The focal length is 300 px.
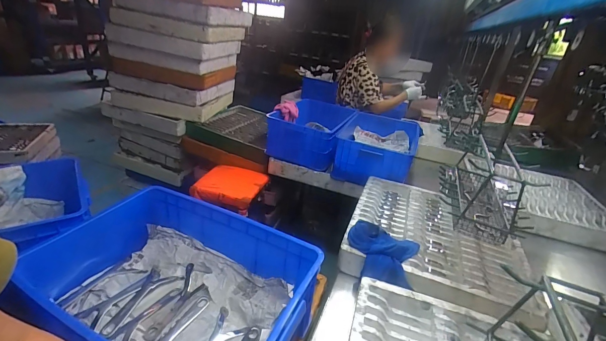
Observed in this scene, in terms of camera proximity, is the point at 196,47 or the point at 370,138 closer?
the point at 196,47

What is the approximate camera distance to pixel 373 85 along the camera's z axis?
174.6 centimetres

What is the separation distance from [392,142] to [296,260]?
3.821ft

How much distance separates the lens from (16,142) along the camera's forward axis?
1.885 metres

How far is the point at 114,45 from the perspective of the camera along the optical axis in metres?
1.484

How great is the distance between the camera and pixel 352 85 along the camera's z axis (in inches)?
71.05

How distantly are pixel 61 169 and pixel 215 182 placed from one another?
0.658 m

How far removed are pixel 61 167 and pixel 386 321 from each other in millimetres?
991

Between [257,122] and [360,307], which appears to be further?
[257,122]

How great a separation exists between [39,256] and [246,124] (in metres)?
1.327

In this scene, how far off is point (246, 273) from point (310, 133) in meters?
0.796

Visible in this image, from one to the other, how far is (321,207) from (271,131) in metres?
0.719

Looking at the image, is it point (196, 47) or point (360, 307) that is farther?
point (196, 47)

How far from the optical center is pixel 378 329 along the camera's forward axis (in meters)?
0.665

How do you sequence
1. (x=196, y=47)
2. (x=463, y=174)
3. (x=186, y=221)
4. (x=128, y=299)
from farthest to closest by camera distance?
(x=196, y=47), (x=463, y=174), (x=186, y=221), (x=128, y=299)

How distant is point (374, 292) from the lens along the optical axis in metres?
0.750

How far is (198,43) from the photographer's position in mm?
1486

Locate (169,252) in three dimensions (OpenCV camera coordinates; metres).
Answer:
(-0.345, 0.211, 0.783)

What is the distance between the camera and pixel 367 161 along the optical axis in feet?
4.338

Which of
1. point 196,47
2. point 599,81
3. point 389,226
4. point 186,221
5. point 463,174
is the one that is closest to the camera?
point 186,221

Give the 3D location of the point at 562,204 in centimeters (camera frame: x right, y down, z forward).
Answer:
(109.2, 14.3, 127.4)

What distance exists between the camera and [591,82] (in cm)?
192.0

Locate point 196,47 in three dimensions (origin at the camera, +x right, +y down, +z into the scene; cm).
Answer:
(-53.0, -61.3, 150.4)
